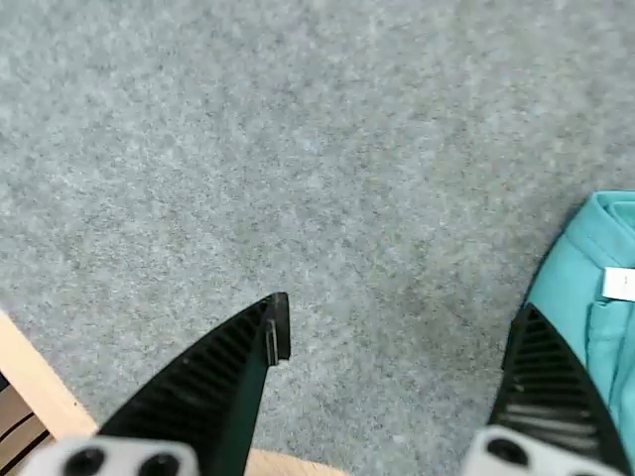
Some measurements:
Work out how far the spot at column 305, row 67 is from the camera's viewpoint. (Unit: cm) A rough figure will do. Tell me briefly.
20 cm or so.

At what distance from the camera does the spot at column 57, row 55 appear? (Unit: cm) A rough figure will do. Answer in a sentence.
The spot at column 57, row 55 sits about 19 cm away.

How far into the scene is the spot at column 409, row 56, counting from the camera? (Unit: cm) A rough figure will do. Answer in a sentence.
The camera is 20 cm from the spot at column 409, row 56.

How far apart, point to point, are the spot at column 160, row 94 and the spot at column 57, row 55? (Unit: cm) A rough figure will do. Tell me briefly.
About 5 cm, straight-line.

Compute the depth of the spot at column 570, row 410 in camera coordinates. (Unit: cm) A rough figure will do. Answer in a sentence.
It's about 8 cm away.

